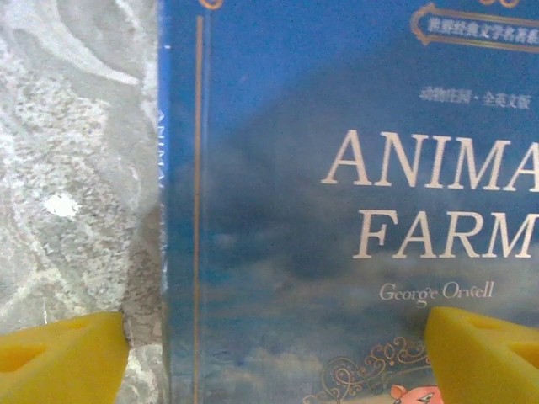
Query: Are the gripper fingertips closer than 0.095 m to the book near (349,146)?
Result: yes
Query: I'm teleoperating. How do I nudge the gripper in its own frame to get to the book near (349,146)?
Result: right: 0.017 m / up: 0.050 m / forward: 0.007 m
